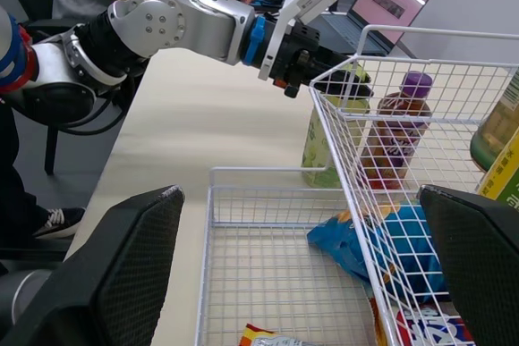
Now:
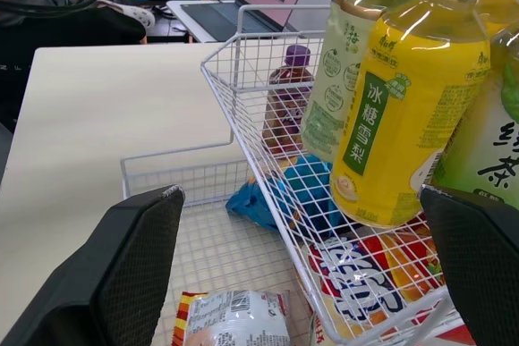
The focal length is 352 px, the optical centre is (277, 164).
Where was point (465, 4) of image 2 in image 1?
out of view
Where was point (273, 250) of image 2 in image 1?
[351, 298]
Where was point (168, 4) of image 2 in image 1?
[280, 11]
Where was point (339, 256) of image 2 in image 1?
[437, 339]
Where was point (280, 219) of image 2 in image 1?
[383, 301]
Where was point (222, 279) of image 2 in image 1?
[290, 318]
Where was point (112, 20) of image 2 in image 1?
hidden
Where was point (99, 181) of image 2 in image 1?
[187, 183]
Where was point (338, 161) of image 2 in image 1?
hidden
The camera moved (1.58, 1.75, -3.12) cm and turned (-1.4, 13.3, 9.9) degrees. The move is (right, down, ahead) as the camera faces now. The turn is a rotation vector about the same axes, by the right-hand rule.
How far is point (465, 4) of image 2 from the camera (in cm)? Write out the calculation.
Same point in image 1: out of view, so can't triangulate
Estimated depth: about 15.2 cm
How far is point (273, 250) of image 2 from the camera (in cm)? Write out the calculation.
Same point in image 1: (351, 298)
Lens distortion: small
Corrected for the turn = (351, 298) rotated by (1.4, -13.3, -9.9) degrees = (289, 277)
Shift in y = 277 - 250 = 27 px
Pixels from centre = 277 - 164 = 113 px
Depth = (focal length * move down - pixels from centre * move ahead) / shift = (352 * 1.75 - 113 * (-3.12)) / 27 = (616 - (-352.56)) / 27 = 968.56 / 27 = 35.9 cm
